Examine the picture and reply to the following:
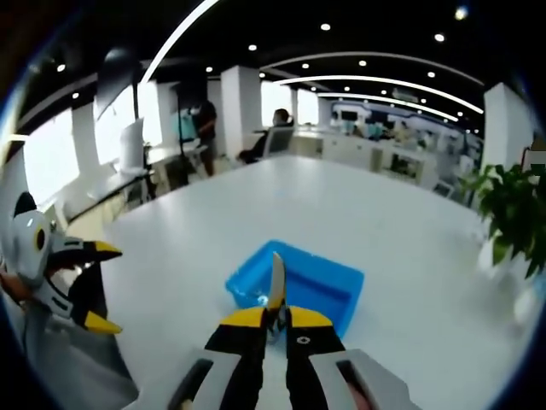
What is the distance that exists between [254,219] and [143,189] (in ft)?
5.573

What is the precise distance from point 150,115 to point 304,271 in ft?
14.283

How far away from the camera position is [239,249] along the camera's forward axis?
0.376 m

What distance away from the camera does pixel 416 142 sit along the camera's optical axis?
10.296ft

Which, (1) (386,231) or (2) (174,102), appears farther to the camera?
(2) (174,102)

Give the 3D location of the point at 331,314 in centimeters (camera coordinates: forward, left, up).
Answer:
(23.6, -8.5, -14.7)

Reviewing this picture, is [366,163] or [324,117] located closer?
[366,163]

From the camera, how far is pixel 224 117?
347.8 centimetres

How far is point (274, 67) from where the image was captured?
3233 mm

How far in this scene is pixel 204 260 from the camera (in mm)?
344

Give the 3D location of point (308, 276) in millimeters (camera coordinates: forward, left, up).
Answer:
(294, -56, -101)

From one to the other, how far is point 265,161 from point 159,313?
98.3 cm

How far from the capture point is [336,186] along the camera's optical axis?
680mm

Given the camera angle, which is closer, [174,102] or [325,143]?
[174,102]

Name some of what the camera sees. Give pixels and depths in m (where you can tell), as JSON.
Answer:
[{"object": "tweezers", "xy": [275, 283]}, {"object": "container", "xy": [299, 286], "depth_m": 0.287}]

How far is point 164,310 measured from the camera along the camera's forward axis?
23.3 centimetres

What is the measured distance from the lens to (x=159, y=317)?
0.219 m

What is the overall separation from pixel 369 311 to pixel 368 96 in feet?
19.402
